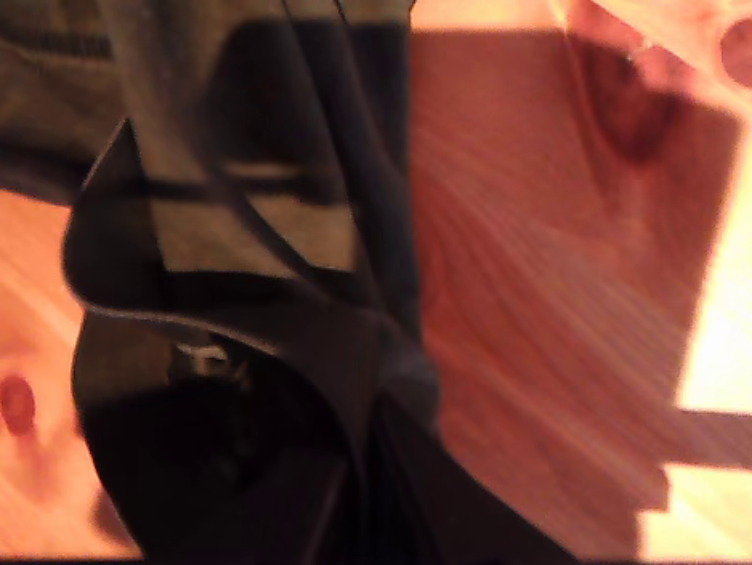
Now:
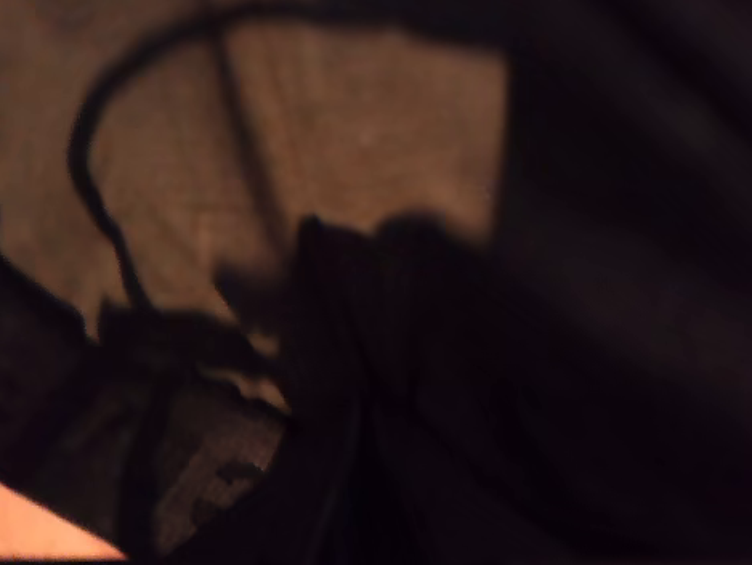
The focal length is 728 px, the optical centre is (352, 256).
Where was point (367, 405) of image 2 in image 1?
on the gripper
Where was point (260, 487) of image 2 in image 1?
on the gripper
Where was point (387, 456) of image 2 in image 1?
on the gripper
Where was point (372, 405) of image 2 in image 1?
on the gripper
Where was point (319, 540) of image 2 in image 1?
on the gripper
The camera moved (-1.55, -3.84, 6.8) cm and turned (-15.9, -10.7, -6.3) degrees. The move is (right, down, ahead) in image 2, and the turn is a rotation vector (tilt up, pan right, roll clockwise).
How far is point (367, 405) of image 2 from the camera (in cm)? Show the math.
In image 1: it moves with the camera, so can't triangulate
Depth by eye ~ 12.2 cm
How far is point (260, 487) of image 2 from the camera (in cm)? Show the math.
In image 1: it moves with the camera, so can't triangulate
Depth by eye ~ 9.4 cm
